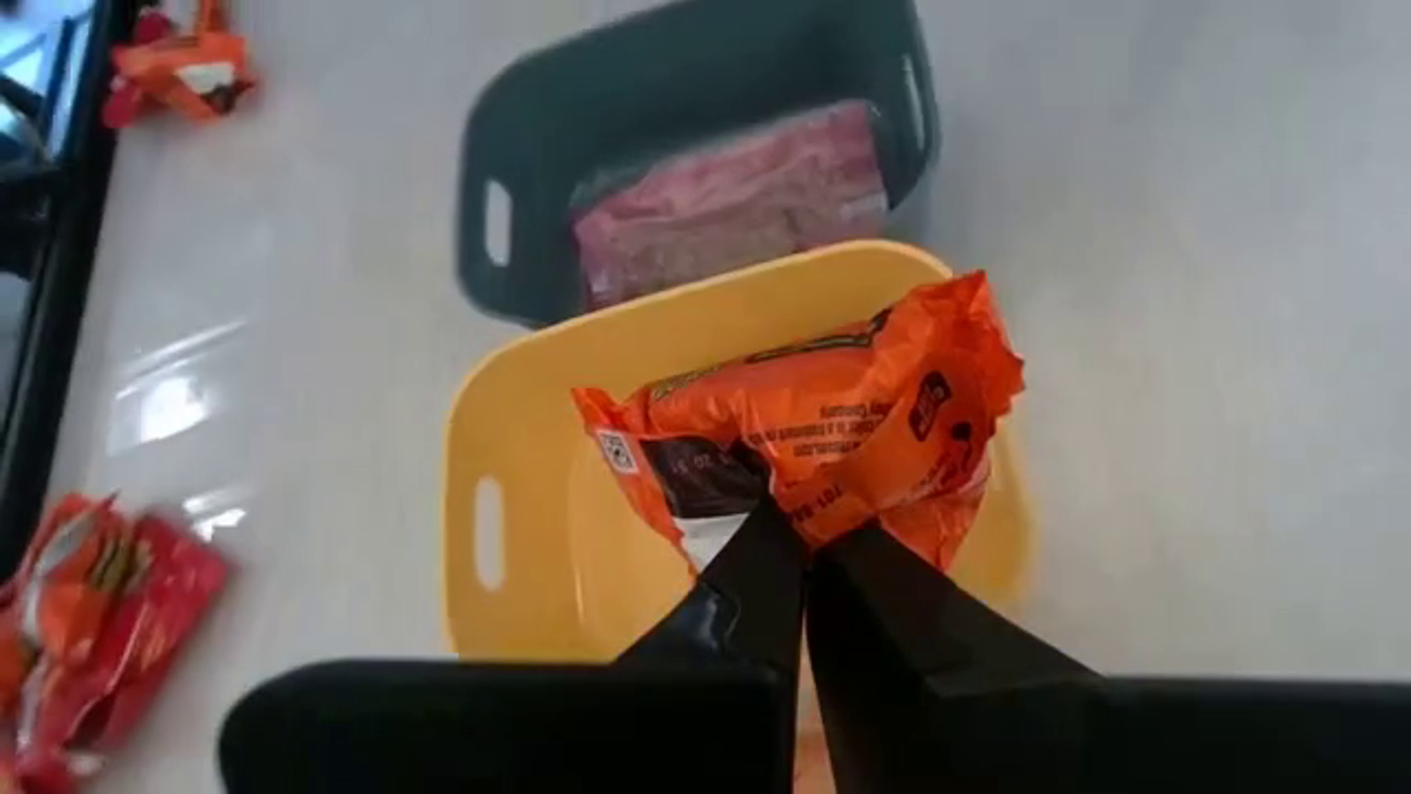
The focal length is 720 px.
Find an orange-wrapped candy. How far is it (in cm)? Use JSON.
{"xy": [841, 420], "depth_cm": 9.1}
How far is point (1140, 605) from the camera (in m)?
0.193
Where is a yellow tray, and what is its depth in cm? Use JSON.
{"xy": [576, 576], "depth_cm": 24.0}
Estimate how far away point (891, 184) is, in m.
0.241
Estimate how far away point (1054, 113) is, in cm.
24.3
